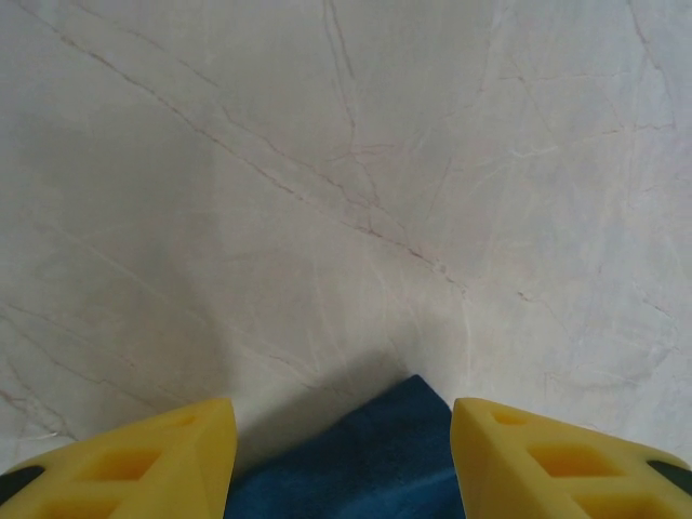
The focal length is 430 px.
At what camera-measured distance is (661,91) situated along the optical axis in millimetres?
143

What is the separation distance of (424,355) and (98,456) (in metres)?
0.08

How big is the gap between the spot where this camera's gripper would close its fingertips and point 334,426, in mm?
23

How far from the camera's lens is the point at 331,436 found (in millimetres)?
110

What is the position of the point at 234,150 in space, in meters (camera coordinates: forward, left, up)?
(0.090, 0.022, 0.023)

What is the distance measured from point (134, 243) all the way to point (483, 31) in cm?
10.0

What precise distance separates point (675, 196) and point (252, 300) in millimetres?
162

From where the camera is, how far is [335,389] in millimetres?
113

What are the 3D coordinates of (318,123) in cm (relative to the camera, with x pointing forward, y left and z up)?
(9.6, 0.5, 3.1)

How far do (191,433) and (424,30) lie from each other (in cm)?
10.2

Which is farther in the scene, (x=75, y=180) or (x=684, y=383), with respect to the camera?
(x=684, y=383)

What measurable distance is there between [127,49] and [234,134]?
24mm

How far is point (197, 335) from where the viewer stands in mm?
95

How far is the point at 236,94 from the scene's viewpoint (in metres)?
0.09

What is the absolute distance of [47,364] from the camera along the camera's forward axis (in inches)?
3.28

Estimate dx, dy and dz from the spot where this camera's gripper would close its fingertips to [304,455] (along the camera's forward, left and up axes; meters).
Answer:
(0.014, 0.010, -0.014)

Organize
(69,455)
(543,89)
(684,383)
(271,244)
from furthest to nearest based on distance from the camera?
(684,383), (543,89), (271,244), (69,455)

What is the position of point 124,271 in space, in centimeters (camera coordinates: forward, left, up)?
(8.6, 4.4, -0.2)

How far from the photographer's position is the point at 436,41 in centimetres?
10.4

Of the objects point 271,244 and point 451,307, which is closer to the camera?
point 271,244

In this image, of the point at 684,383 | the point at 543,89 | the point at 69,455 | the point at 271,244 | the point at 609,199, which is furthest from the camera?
the point at 684,383

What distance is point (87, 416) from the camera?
0.09 metres

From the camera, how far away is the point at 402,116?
104 millimetres

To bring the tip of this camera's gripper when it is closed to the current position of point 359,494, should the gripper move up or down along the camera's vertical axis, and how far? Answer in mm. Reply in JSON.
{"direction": "down", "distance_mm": 21}

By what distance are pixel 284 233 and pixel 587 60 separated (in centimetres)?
10.6

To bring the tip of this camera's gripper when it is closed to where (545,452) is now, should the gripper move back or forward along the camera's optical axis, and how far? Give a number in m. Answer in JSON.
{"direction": "back", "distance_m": 0.022}
